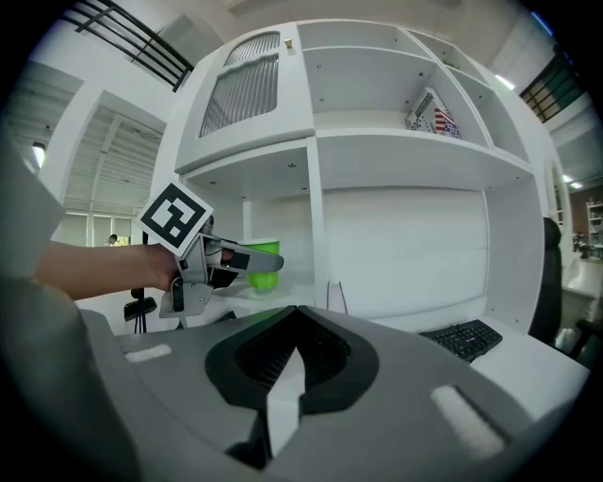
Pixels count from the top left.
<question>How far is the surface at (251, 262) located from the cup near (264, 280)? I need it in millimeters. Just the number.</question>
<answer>50</answer>
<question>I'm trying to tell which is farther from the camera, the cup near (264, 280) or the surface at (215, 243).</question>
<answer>cup near (264, 280)</answer>
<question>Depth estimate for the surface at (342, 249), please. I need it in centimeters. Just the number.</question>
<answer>43.4</answer>
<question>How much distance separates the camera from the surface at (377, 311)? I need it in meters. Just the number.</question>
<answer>0.407</answer>
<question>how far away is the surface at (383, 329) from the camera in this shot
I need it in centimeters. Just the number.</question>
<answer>6.7</answer>
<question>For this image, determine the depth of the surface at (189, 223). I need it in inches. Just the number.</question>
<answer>5.0</answer>
